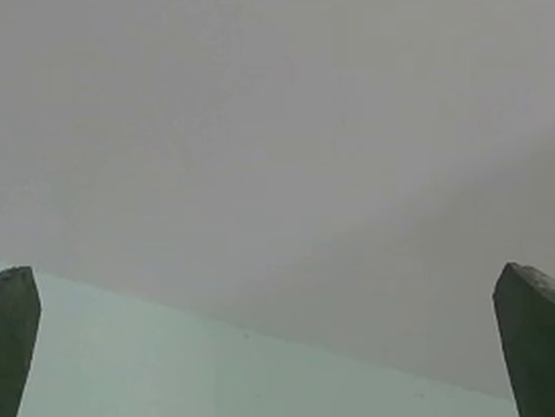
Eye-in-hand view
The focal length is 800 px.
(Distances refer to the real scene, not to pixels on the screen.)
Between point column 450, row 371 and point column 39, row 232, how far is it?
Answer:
about 48.7 cm
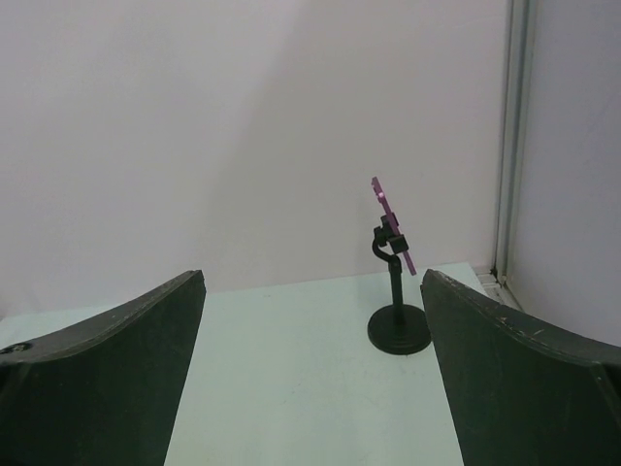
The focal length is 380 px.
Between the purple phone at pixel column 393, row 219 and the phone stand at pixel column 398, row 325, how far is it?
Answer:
about 22.1 cm
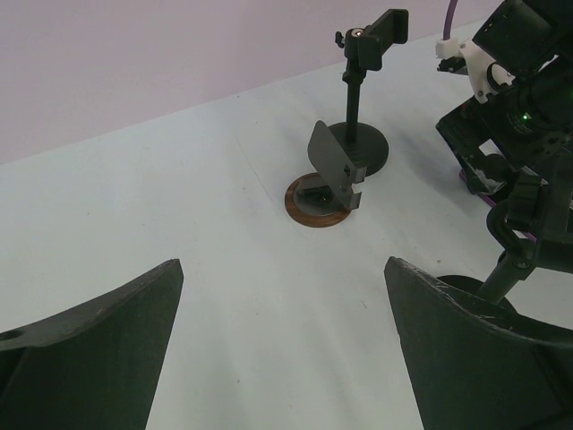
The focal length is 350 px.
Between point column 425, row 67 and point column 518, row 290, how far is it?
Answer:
about 45.5 cm
